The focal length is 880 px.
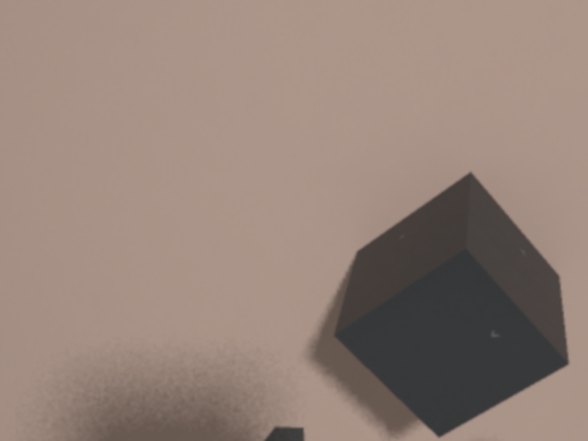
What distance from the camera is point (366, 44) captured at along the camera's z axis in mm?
171

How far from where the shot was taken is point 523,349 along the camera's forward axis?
0.159m

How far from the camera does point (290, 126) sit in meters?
0.183

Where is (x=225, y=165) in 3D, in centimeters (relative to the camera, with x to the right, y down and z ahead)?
(-1.4, -1.1, 19.0)

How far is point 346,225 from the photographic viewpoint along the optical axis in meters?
0.191

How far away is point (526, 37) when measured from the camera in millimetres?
164

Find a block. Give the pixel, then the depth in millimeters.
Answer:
(454,308), 158 millimeters

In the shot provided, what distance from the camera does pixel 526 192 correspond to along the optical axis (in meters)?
0.179

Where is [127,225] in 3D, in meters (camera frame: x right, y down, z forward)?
(-0.036, 0.001, 0.202)

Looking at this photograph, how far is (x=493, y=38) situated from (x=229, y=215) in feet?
0.225

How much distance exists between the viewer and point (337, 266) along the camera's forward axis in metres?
0.196

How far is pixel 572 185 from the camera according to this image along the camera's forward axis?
176 mm
